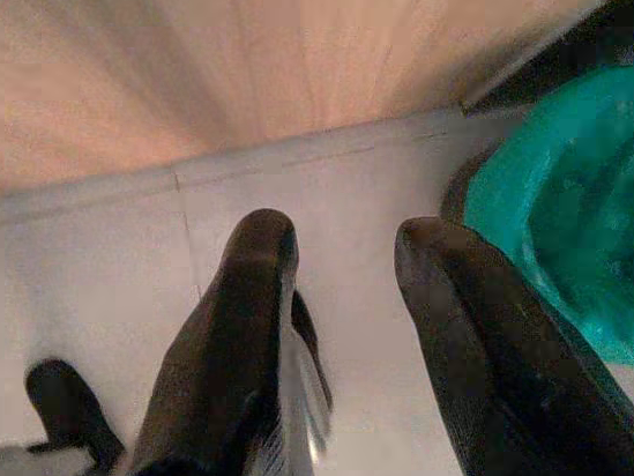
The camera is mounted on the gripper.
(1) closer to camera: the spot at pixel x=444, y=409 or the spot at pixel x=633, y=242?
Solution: It looks like the spot at pixel x=444, y=409 is nearer.
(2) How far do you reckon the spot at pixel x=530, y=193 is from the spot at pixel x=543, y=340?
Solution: Straight line: 35.3cm.
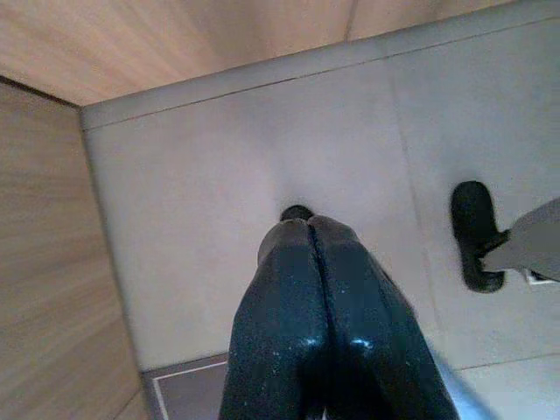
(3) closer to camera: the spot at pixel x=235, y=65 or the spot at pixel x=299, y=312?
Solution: It looks like the spot at pixel x=299, y=312 is nearer.
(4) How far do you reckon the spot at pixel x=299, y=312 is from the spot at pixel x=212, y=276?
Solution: Straight line: 64.4cm.
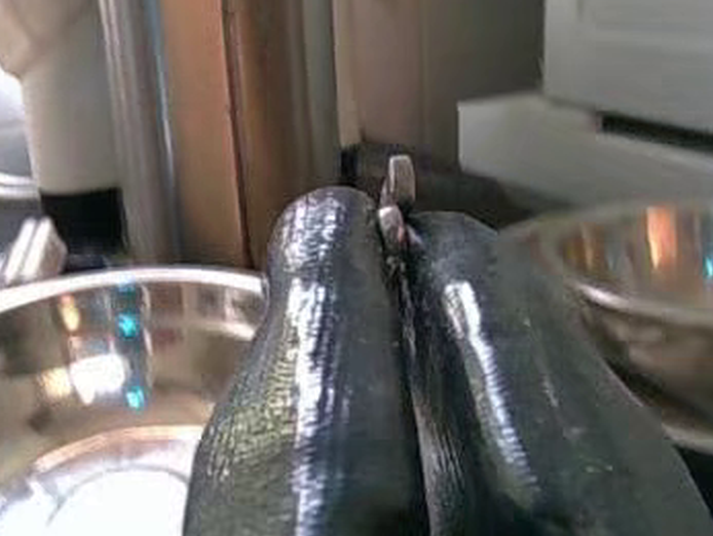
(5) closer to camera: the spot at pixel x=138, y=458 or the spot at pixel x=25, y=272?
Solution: It looks like the spot at pixel x=138, y=458 is nearer.
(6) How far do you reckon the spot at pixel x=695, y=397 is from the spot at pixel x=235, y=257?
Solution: Straight line: 21.0cm.
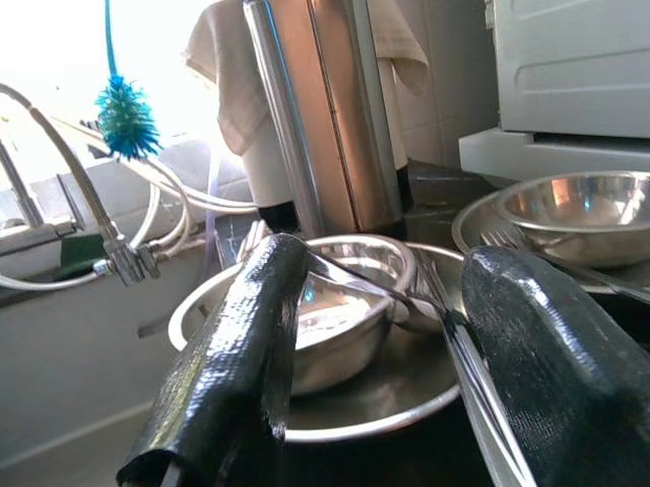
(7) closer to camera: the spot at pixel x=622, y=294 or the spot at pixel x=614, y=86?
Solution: It looks like the spot at pixel x=622, y=294 is nearer.
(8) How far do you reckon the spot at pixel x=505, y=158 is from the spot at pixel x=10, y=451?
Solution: Straight line: 81.1cm.
